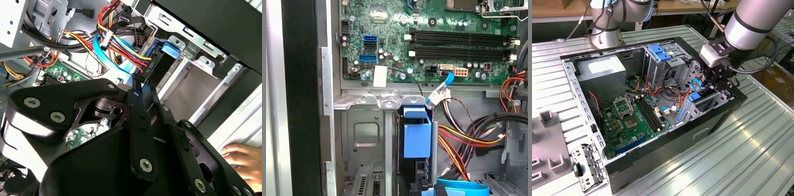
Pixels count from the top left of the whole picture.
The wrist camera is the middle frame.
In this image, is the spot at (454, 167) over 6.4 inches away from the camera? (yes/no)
Yes
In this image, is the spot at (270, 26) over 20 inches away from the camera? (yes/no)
No
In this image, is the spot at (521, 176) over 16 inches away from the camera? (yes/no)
No
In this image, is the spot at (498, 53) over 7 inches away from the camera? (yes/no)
Yes
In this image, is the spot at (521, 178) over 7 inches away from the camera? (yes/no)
Yes
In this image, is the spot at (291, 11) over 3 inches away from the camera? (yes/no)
Yes
